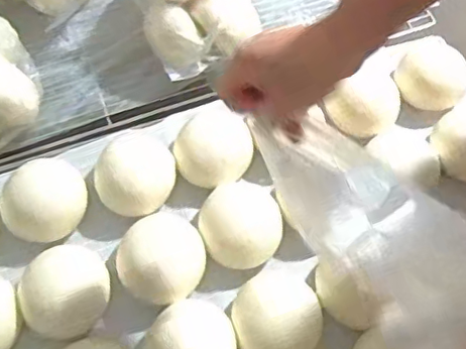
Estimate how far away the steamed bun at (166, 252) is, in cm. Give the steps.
Opposite edges: (160, 211), (160, 305)
Real size ≈ 9.8 cm
Size in the image = 305 - 211 = 94 px
Focal length ≈ 590 px
Depth = focal length · real size / size in the image = 590 · 9.8 / 94 = 61.5 cm
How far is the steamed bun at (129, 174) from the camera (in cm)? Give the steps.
Opposite edges: (134, 131), (134, 217)
Real size ≈ 9.7 cm
Size in the image = 217 - 131 = 86 px
Depth = focal length · real size / size in the image = 590 · 9.7 / 86 = 66.5 cm
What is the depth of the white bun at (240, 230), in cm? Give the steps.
Opposite edges: (240, 181), (240, 270)
Real size ≈ 9.6 cm
Size in the image = 270 - 181 = 89 px
Depth = focal length · real size / size in the image = 590 · 9.6 / 89 = 63.6 cm
